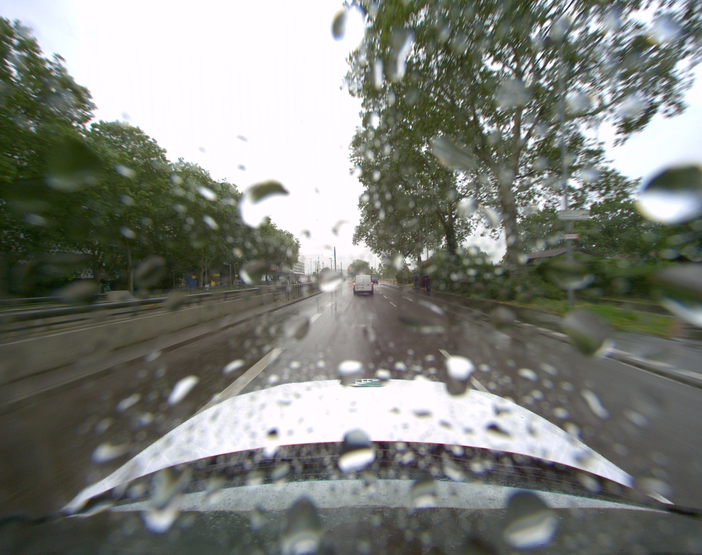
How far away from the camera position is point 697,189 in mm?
19136

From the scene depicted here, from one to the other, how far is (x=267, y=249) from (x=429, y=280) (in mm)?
47856

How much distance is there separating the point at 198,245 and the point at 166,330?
127 ft

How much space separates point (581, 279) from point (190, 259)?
53.8m

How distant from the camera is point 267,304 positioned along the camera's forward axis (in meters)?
12.9

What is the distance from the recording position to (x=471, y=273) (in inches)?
691

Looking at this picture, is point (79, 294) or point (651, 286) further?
point (651, 286)

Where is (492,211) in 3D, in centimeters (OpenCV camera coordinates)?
(1328, -610, 2490)

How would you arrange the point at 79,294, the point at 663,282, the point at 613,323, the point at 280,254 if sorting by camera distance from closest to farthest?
1. the point at 79,294
2. the point at 613,323
3. the point at 663,282
4. the point at 280,254

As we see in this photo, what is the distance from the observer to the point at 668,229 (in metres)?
18.8

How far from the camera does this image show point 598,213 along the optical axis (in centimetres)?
5506

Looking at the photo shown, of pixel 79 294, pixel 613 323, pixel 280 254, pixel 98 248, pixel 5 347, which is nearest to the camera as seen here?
pixel 5 347

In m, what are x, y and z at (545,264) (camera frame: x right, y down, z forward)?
(14.09, -0.94, 19.15)

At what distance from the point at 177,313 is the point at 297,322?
10.7 ft

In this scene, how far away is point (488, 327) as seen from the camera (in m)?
6.75

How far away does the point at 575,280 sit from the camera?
16158mm

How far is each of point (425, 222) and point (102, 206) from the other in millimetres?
33805

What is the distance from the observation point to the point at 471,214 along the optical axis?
88.0 feet

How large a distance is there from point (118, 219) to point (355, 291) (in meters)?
32.0

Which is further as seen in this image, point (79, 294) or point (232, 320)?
point (232, 320)

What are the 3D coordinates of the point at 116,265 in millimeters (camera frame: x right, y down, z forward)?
(-40722, -2062, 48346)

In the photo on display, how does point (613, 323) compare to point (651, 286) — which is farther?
point (651, 286)

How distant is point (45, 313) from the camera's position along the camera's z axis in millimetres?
4558
